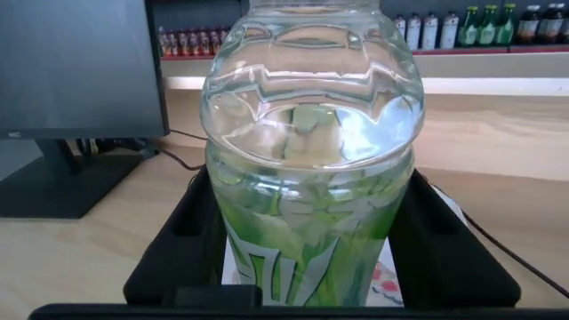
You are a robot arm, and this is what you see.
Work out how far point [473, 156] is from point [68, 81]. Measure in cm. Use a full sentence. The segment joining point [473, 156] and point [68, 81] has a length of 61.9 cm.
distance camera point [76, 168]
Measure in cm. Use a full sentence. Looking through the camera, point [76, 168] is about 53.2 cm away.
What's the camera depth reading for point [68, 81]? Measure in cm. Use a full sentence. Point [68, 81] lies at roughly 41.2 cm from the camera.
What is the depth value of point [36, 278]? Measure in cm. Use a full sentence. The range from the camera to point [36, 278] is 34.3 cm.
Find the distance between point [20, 204] and the camera. Measure in cm. Use a full sentence. The photo places point [20, 204] at a depth of 46.4 cm.
Identify whichever of point [473, 156] and point [544, 103] lies farther from the camera. Use a full sentence. Comparing how far point [473, 156] and point [544, 103] are from the camera, the farther is point [473, 156].
